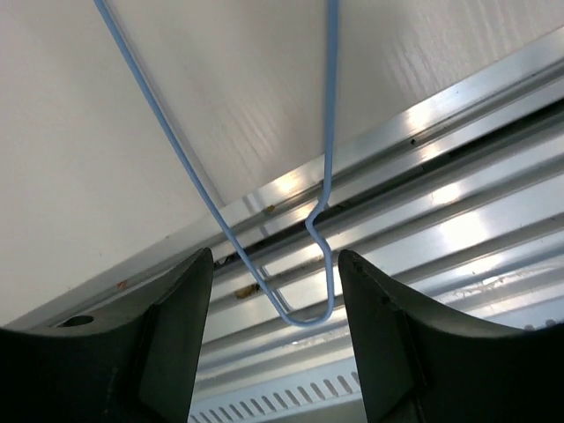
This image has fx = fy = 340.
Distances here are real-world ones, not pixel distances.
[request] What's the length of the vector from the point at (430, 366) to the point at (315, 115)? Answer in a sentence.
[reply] The point at (430, 366) and the point at (315, 115) sit about 0.132m from each other.
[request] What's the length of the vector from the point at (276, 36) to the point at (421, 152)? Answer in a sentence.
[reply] The point at (276, 36) and the point at (421, 152) sit about 0.093m from each other.
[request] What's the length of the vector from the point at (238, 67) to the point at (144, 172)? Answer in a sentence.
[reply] The point at (238, 67) and the point at (144, 172) sit about 0.083m from each other.
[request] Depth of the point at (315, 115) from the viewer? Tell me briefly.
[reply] From the lens, the point at (315, 115) is about 0.170m away.
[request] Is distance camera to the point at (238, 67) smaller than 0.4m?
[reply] yes
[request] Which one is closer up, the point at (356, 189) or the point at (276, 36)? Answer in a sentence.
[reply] Between the point at (356, 189) and the point at (276, 36), the lens is nearest to the point at (276, 36).
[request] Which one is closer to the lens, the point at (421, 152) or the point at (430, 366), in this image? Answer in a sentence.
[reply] Of the point at (421, 152) and the point at (430, 366), the shallower in depth is the point at (430, 366).
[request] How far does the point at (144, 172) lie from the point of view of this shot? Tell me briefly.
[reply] The point at (144, 172) lies at roughly 0.201m from the camera.
